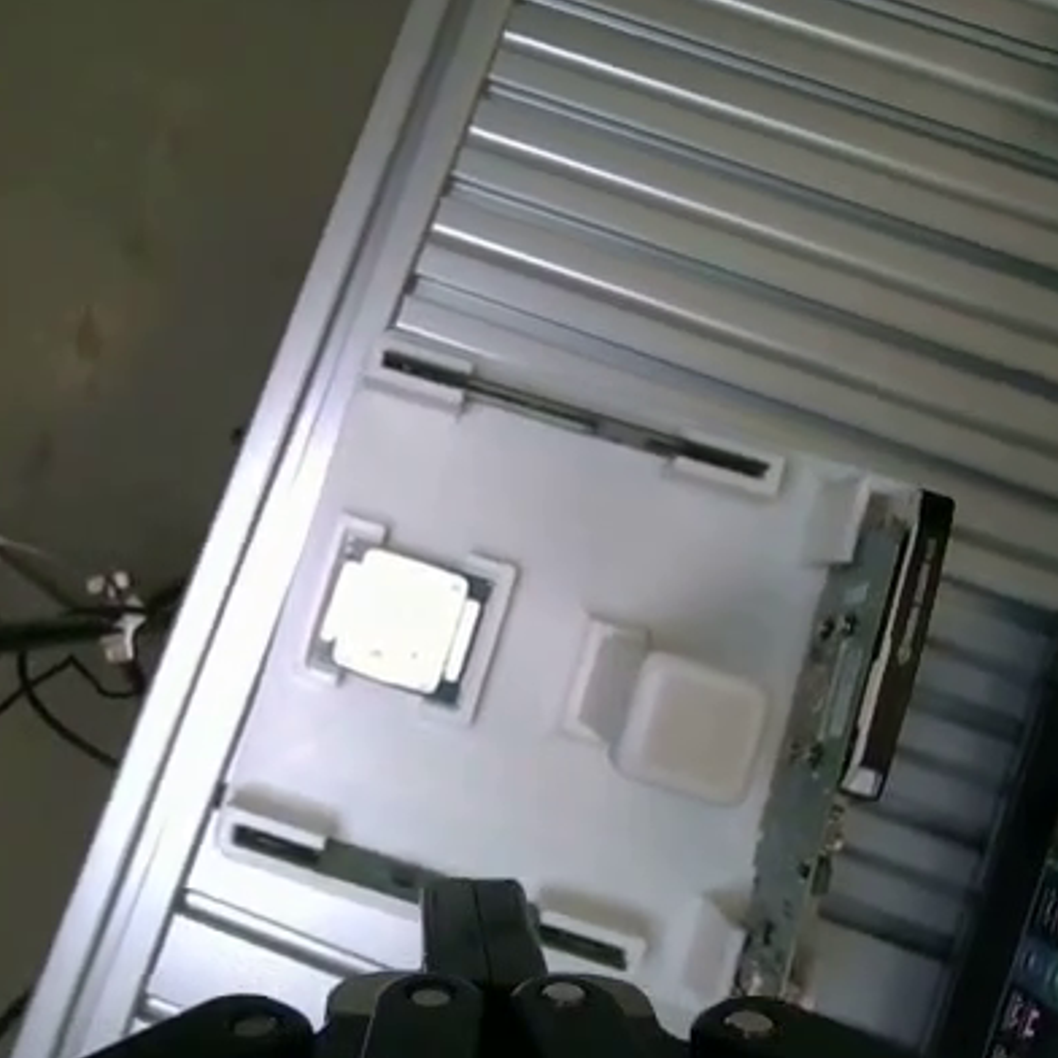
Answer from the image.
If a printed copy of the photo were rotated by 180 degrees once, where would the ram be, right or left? left
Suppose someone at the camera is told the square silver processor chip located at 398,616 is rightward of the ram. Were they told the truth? no
